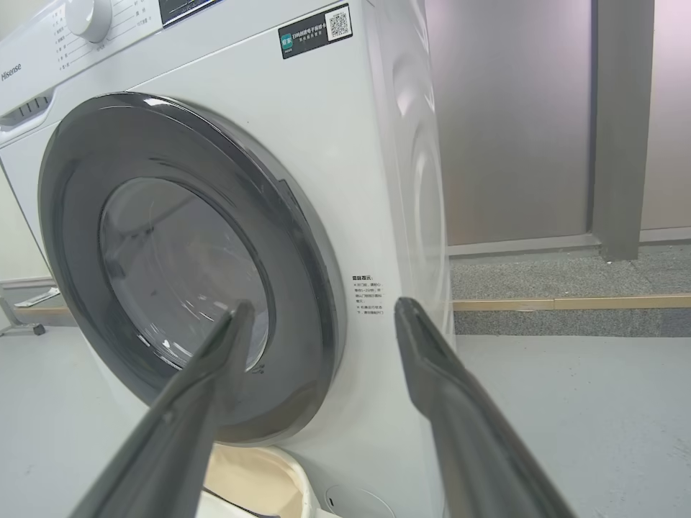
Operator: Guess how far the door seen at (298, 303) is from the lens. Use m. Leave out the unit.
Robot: 0.381
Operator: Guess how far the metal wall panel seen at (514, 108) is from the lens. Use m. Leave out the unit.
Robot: 1.061
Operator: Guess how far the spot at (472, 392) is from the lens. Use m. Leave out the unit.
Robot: 0.077
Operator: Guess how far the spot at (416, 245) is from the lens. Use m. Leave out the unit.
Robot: 0.457
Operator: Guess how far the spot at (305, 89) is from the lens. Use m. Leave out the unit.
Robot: 0.334
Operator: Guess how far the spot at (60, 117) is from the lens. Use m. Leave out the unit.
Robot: 0.463
